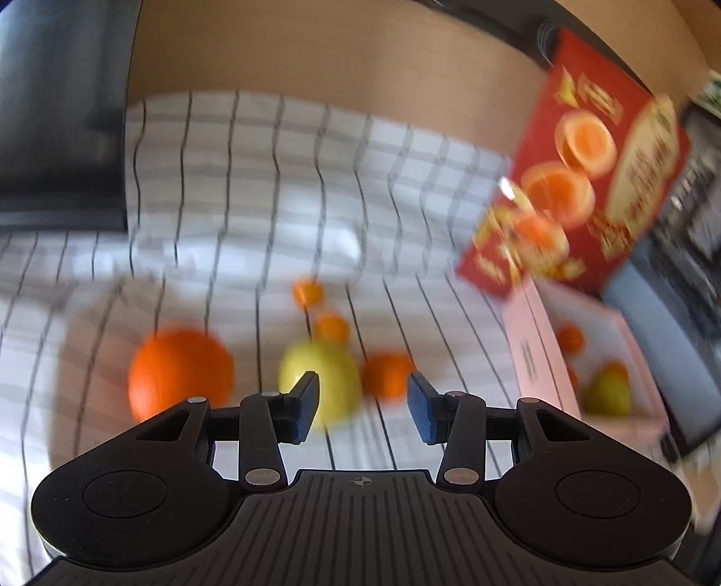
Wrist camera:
Query: Distance of pixel [91, 430] from camera < 4 inches? Write 1 for yes and 0 for no.
Result: 0
Query: I need to know: is pixel [580, 521] nearer the camera than pixel [375, 475] is? Write 1 for yes and 0 for no.
Result: 1
Query: Camera distance of pixel [217, 319]? A rough figure will do.
Result: approx. 11 inches
